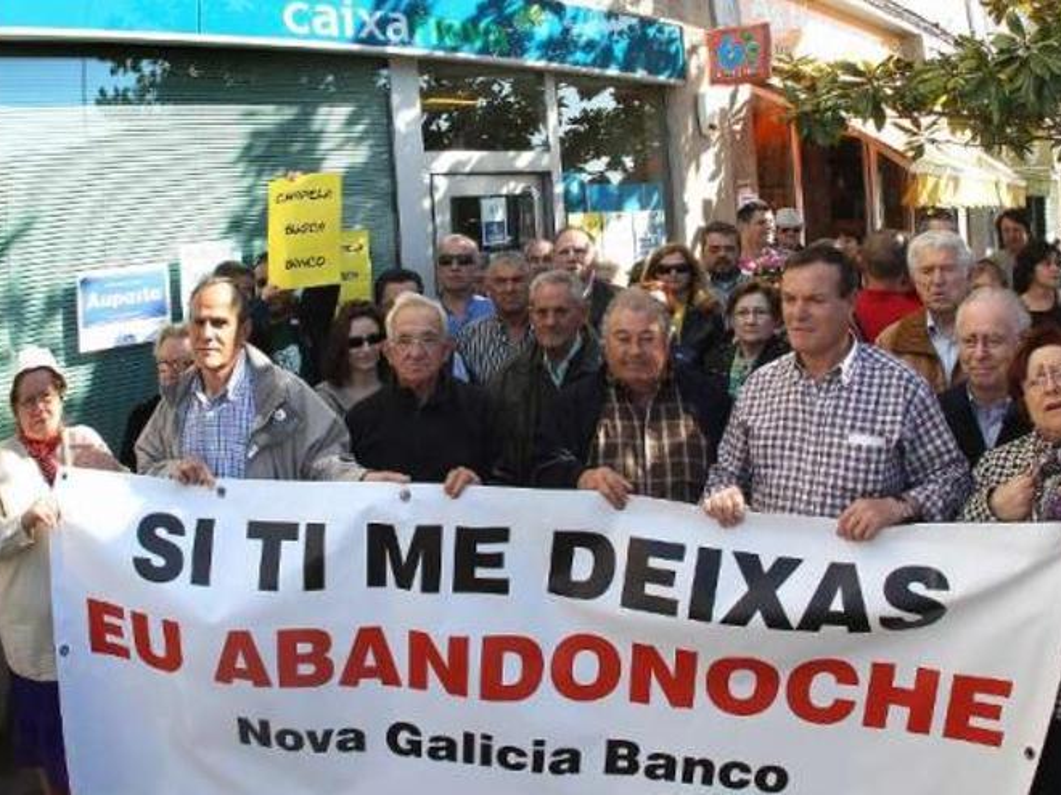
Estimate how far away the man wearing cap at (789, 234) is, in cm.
873.0
